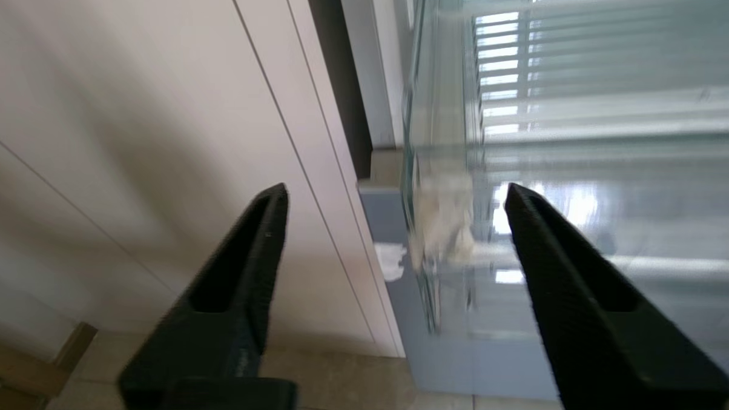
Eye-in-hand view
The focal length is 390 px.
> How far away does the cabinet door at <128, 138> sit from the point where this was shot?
20.7 inches
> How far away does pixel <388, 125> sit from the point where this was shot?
17.0 inches
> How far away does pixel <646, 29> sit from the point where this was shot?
13.1 inches
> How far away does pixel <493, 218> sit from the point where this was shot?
16.6 inches
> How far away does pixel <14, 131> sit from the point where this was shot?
21.4 inches
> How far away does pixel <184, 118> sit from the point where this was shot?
19.1 inches
